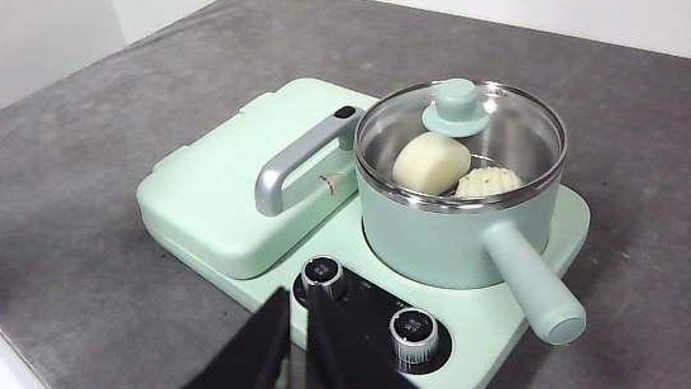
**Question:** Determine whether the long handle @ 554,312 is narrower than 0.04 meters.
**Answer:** Yep.

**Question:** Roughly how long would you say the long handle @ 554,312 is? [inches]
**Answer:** It's 3.3 inches long.

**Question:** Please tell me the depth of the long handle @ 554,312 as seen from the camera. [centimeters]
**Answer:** I'd say 33.6 centimeters.

